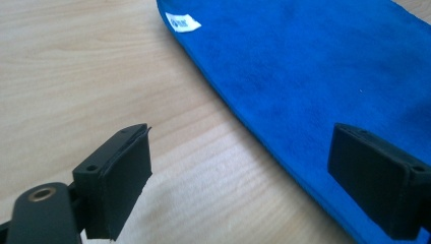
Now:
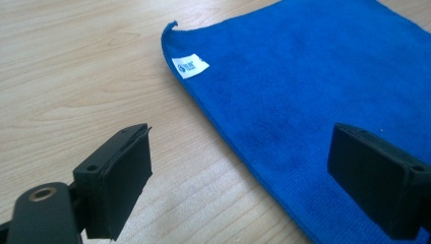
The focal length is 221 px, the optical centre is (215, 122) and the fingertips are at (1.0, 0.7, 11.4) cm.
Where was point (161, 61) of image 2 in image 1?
[155, 18]
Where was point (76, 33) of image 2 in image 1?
out of view
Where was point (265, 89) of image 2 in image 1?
[253, 48]
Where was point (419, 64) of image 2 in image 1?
[400, 39]
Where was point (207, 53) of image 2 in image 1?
[201, 14]
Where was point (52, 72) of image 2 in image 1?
[49, 20]
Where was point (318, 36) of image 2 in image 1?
[306, 9]
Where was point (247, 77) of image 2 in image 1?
[237, 38]
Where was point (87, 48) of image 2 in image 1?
[85, 3]
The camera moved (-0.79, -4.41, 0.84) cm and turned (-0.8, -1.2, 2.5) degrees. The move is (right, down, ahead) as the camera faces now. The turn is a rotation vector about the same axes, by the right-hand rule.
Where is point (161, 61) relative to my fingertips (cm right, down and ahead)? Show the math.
Match in image 1: (155, 18)
Lens distortion: small
With the camera's turn undone = (155, 18) rotated by (0.8, 1.2, -2.5) degrees = (155, 17)
Disparity in y = 17 - 61 = -44 px
Pixels from centre = 17 - 122 = -105 px
Depth = (focal length * move down - pixels from centre * move ahead) / disparity = (221 * (-4.41) - (-105) * 0.84) / (-44) = (-974.61 - (-88.2)) / (-44) = -886.41 / (-44) = 20.1 cm
Right of the camera = (x - centre x) * depth / focal length = (161 - 215) * 20.1 / 221 = -4.9 cm
Down from the camera = (y - centre y) * depth / focal length = (61 - 122) * 20.1 / 221 = -5.5 cm
Offset = (right, down, depth) - fingertips = (-4.9, -5.5, 20.1) - (1.0, 0.7, 11.4) = (-5.9, -6.2, 8.7) cm
Is that point where the fingertips would close? no
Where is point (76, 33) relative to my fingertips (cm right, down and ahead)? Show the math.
Match in image 1: out of view, so can't triangulate
Depth by eye ~ 21.4 cm
Right of the camera ~ -13.6 cm
Down from the camera ~ -8.7 cm
Offset = (right, down, depth) - fingertips = (-13.6, -8.7, 21.4) - (1.0, 0.7, 11.4) = (-14.6, -9.4, 10.0) cm
Is that point where the fingertips would close? no
